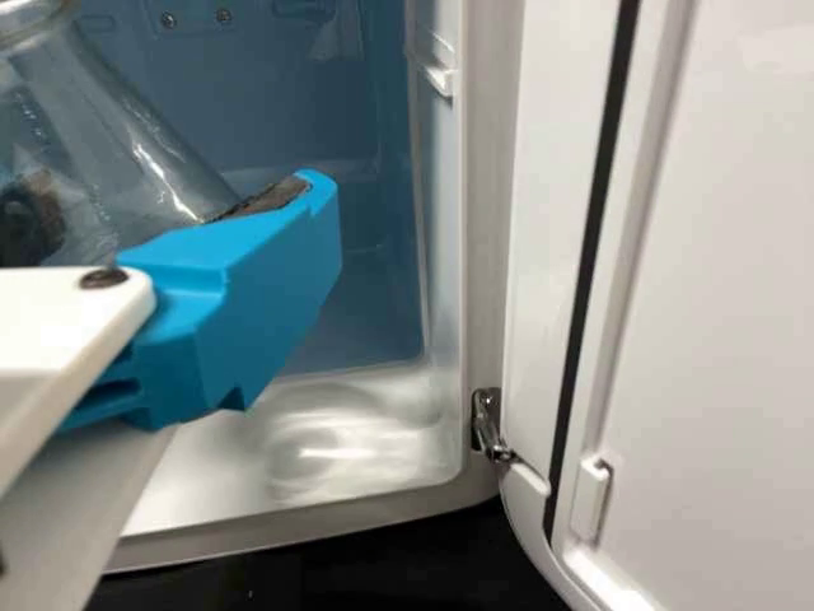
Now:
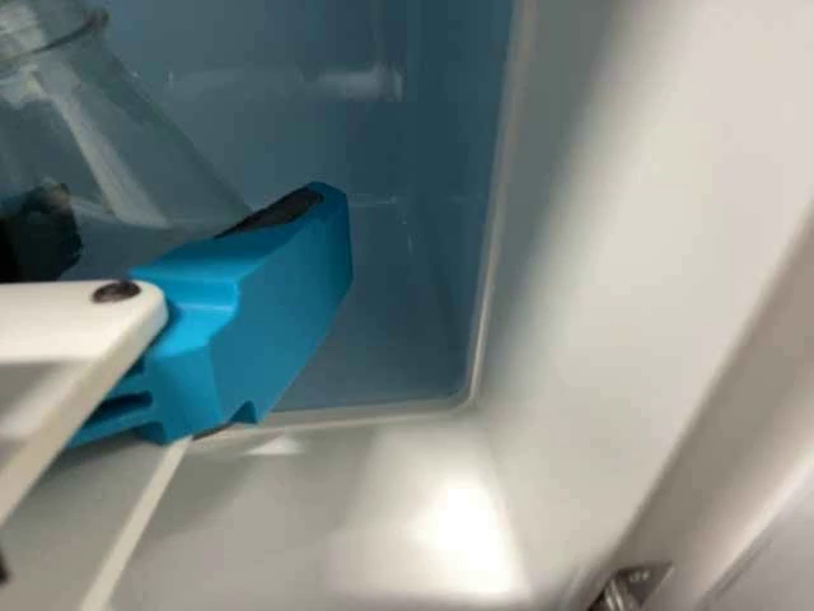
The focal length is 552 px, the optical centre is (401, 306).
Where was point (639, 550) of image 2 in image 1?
[479, 378]
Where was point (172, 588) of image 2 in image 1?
[255, 461]
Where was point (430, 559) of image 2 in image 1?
[402, 440]
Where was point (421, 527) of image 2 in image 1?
[397, 426]
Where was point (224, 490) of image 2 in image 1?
[280, 416]
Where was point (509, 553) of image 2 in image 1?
[445, 428]
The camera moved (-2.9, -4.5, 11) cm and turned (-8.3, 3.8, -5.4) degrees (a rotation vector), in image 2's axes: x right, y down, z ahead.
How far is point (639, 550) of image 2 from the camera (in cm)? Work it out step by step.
Same point in image 1: (479, 378)
Lens distortion: small
With the camera's turn undone = (479, 378) rotated by (8.3, -3.8, 5.4) degrees = (438, 303)
Disparity in y = 303 - 550 = -247 px
Pixels from centre = 303 - 306 = -3 px
Depth = (focal length × move down - pixels from centre × move ahead) / disparity = (552 × (-4.5) - (-3) × 11) / (-247) = (-2484 - (-33)) / (-247) = -2451 / (-247) = 9.9 cm
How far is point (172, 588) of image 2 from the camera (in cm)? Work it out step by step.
Same point in image 1: (255, 461)
Lens distortion: small
With the camera's turn undone = (255, 461) rotated by (8.3, -3.8, 5.4) degrees = (210, 364)
Disparity in y = 364 - 588 = -224 px
Pixels from centre = 364 - 306 = 58 px
Depth = (focal length × move down - pixels from centre × move ahead) / disparity = (552 × (-4.5) - 58 × 11) / (-224) = (-2484 - 638) / (-224) = -3122 / (-224) = 13.9 cm
